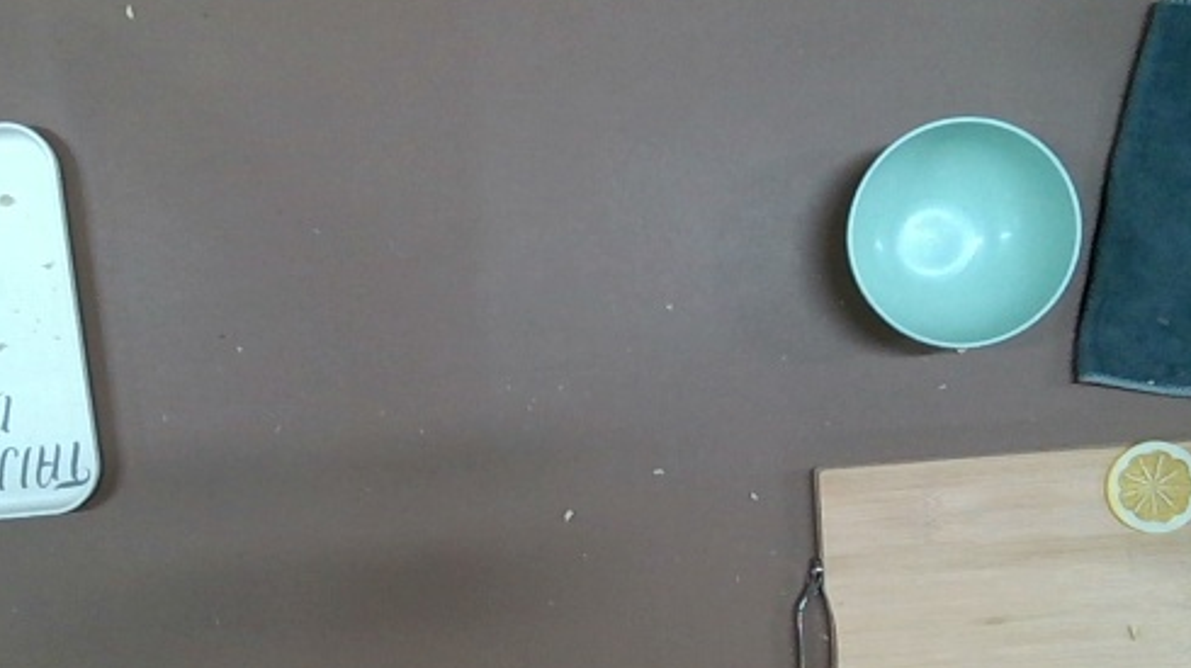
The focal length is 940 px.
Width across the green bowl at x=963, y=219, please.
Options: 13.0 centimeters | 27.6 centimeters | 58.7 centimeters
13.0 centimeters
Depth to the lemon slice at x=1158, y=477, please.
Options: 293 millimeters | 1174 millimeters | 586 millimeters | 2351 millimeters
586 millimeters
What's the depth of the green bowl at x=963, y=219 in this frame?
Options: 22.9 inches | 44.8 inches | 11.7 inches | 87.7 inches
22.9 inches
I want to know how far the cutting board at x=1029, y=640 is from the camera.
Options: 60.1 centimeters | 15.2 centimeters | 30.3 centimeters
60.1 centimeters
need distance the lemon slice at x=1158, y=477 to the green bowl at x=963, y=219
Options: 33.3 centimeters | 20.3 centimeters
20.3 centimeters
